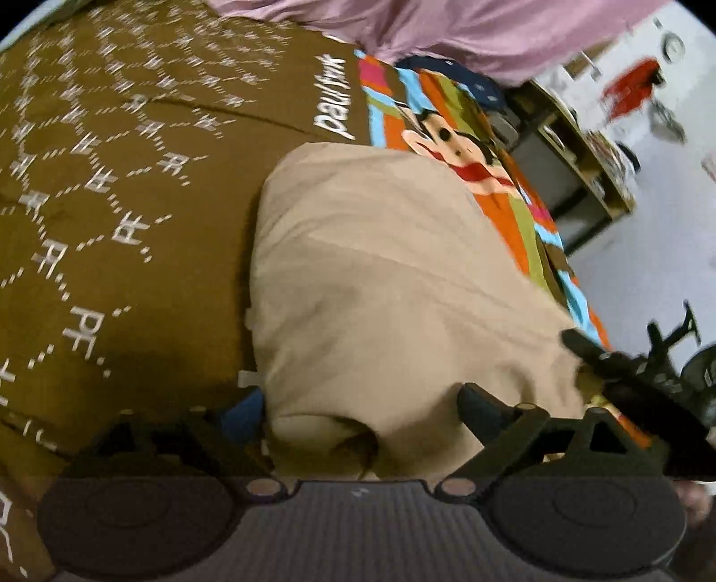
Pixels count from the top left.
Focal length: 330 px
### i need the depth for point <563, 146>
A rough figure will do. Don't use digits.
one hundred fifteen centimetres

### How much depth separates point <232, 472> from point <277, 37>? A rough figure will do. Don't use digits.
fifty centimetres

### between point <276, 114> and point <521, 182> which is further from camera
point <521, 182>

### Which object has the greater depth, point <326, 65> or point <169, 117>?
point <326, 65>

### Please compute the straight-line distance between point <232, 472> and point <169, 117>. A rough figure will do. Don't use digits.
forty centimetres

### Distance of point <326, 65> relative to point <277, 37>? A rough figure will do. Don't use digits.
fifteen centimetres

